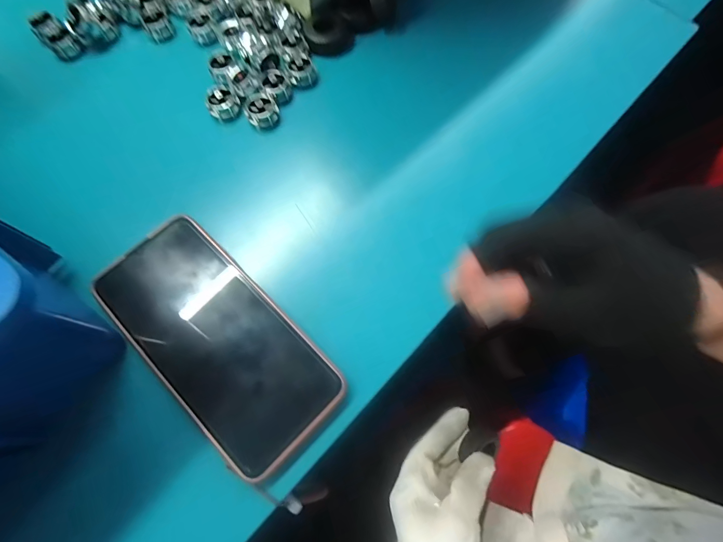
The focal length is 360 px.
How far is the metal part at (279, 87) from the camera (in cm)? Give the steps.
Opposite edges: (264, 73), (291, 100)
True size across the view ~ 3.1 cm
Apparent size = sqrt((291 - 264)**2 + (100 - 73)**2) = 38 px
Distance from the camera = focal length * true size / apparent size = 360 * 3.1 / 38 = 29.4 cm
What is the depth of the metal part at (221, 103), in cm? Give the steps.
Opposite edges: (222, 84), (222, 122)
True size across the view ~ 3.0 cm
Apparent size = 122 - 84 = 38 px
Distance from the camera = focal length * true size / apparent size = 360 * 3.0 / 38 = 28.4 cm
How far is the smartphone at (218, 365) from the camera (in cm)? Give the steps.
Opposite edges: (131, 249), (299, 446)
True size across the view ~ 16.3 cm
Apparent size = sqrt((299 - 131)**2 + (446 - 249)**2) = 259 px
Distance from the camera = focal length * true size / apparent size = 360 * 16.3 / 259 = 22.7 cm
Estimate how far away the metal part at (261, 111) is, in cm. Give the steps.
Opposite edges: (261, 92), (261, 130)
True size across the view ~ 3.1 cm
Apparent size = 130 - 92 = 38 px
Distance from the camera = focal length * true size / apparent size = 360 * 3.1 / 38 = 29.4 cm
